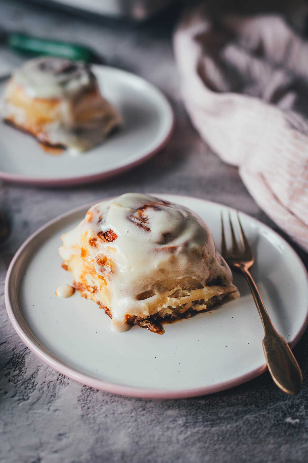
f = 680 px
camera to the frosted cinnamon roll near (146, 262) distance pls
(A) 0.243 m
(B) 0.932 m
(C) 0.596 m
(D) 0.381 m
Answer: D
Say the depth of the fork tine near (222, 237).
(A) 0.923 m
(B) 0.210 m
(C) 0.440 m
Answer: C
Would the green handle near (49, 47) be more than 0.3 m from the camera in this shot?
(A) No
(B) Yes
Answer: B
